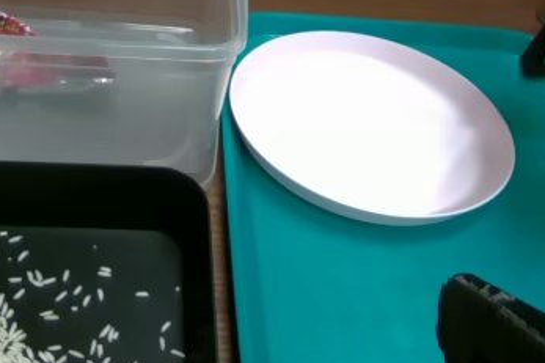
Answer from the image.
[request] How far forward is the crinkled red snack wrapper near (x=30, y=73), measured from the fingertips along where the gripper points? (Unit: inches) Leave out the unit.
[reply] 6.3
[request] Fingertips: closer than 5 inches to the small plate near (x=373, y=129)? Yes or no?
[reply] no
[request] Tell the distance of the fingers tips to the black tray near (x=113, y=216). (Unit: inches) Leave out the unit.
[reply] 7.1
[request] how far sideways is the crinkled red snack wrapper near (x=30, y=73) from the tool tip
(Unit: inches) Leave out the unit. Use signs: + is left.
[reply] 3.2
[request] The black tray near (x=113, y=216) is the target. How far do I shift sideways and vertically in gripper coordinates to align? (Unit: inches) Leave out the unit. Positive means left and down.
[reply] [1.7, 3.8]
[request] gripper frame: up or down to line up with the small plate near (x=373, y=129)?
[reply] down
